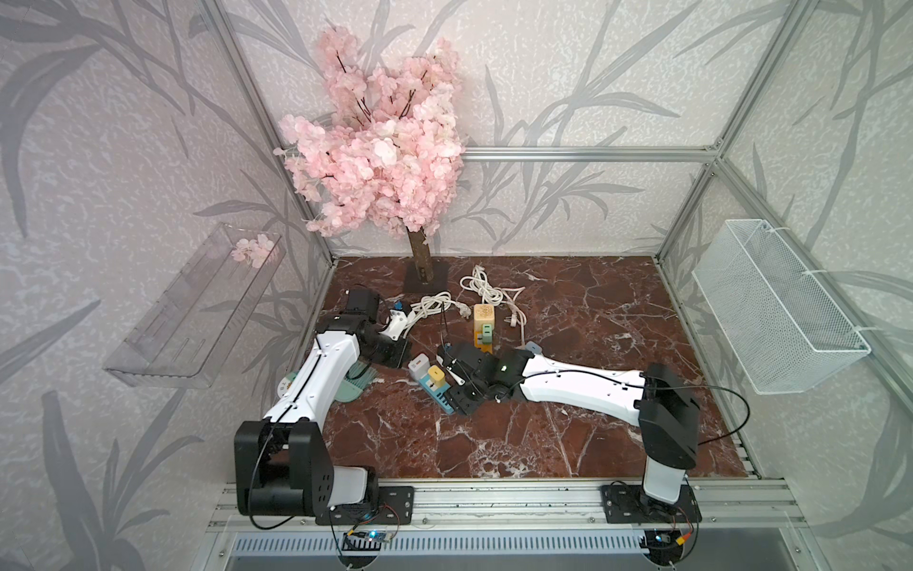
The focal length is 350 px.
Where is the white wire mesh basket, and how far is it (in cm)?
(791, 340), 61.7 cm
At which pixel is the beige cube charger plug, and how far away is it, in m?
(484, 313), 0.971 m
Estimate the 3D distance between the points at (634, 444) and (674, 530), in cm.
17.2
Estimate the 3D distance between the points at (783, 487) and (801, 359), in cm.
39.3
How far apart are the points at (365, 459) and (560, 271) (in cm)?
79.8
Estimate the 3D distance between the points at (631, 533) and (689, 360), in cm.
47.9
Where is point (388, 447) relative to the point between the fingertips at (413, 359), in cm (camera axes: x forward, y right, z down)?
-0.8, -5.8, 20.7
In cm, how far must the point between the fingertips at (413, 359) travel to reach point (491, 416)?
24.4
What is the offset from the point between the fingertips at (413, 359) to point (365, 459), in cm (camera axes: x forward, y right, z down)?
-2.5, -10.7, 22.9
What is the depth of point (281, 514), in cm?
42.0
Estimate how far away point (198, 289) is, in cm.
71.2
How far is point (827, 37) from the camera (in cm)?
68.4
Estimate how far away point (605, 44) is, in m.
0.786
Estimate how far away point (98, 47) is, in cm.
52.3
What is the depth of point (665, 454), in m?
0.475
